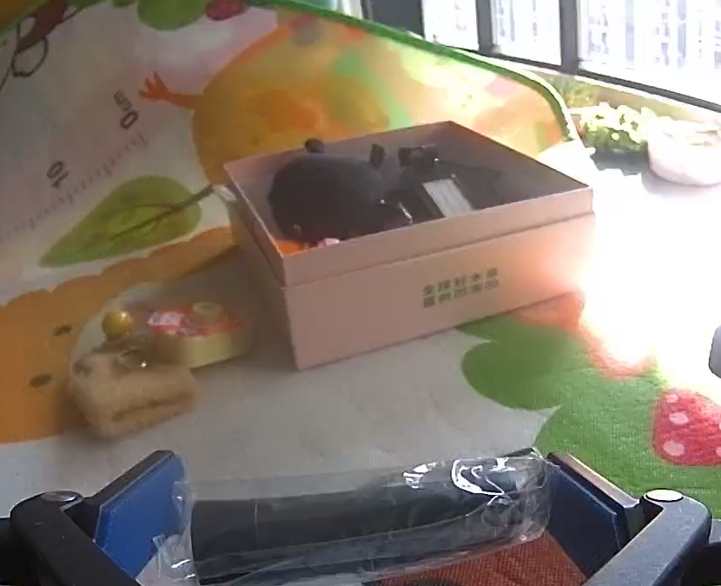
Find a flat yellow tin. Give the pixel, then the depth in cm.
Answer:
(192, 335), 34.6 cm

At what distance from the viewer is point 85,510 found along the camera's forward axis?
0.102 meters

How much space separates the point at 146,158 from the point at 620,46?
8.716 feet

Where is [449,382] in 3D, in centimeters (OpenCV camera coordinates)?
(4.7, 4.7, 33.6)

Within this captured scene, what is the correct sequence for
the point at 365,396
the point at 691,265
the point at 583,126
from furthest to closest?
1. the point at 583,126
2. the point at 691,265
3. the point at 365,396

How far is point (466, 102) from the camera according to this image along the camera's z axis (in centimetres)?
61.2

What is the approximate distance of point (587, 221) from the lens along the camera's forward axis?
0.382 metres

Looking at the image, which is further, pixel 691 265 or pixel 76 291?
pixel 691 265

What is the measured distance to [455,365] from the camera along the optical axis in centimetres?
34.8

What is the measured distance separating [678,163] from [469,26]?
1.897 meters

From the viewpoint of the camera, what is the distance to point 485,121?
60.4 centimetres

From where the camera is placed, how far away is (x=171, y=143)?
630 mm

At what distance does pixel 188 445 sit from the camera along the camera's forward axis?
30.8 cm

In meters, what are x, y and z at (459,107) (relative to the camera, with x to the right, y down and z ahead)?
(0.097, -0.182, 0.612)

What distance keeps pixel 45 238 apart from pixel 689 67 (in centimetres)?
262.3

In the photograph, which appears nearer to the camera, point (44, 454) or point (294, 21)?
point (44, 454)

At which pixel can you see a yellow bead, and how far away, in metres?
(117, 325), 0.375 metres

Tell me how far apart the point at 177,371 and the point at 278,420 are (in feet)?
0.206

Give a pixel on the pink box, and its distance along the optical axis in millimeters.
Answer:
(426, 279), 356 millimeters

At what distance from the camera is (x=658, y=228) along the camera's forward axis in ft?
5.722
